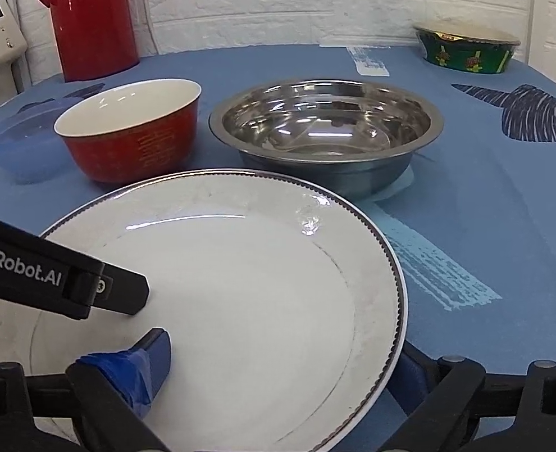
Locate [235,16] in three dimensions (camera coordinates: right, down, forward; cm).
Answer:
(-7.1, -35.3, 64.4)

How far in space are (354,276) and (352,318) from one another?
18mm

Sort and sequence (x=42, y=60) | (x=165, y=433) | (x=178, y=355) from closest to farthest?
1. (x=165, y=433)
2. (x=178, y=355)
3. (x=42, y=60)

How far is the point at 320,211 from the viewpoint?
180mm

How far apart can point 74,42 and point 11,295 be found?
2.089 feet

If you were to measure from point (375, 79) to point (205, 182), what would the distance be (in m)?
0.341

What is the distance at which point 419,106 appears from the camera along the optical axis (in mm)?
258

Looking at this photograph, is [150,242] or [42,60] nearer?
[150,242]

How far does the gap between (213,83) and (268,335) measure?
1.323 feet

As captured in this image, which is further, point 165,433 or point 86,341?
point 86,341

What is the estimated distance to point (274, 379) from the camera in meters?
0.134

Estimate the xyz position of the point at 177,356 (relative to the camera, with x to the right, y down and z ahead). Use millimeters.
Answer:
(-37, 47, 144)

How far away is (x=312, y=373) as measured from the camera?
13.3 centimetres

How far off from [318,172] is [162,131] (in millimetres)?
104

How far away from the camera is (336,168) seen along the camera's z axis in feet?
0.693

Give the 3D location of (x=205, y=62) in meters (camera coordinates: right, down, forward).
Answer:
(-0.108, -0.243, 0.586)

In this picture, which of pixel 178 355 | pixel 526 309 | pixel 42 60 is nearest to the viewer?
pixel 178 355

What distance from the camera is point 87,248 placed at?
0.185 meters

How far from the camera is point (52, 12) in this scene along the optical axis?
0.557m

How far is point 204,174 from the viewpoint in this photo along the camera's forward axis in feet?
0.655

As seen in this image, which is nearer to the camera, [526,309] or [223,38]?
[526,309]

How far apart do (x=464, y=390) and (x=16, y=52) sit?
873mm

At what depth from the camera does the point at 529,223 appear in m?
0.222
